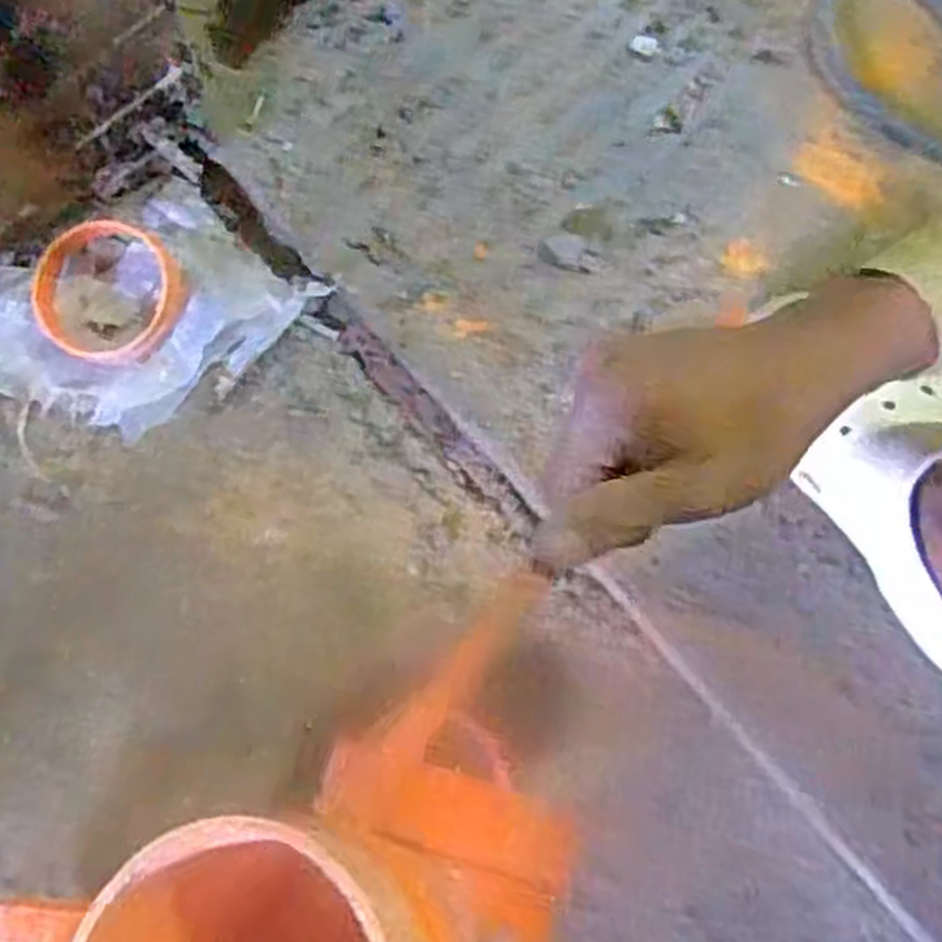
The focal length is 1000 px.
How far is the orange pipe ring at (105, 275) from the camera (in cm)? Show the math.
Edge pixels: (28, 292), (188, 293)
Actual size ≈ 10.2 cm
Apparent size = √((188 − 28)² + (293 − 292)²) = 160 px
Distance from the camera = focal length × actual size ÷ apparent size = 1000 × 10.2 ÷ 160 = 63.8 cm
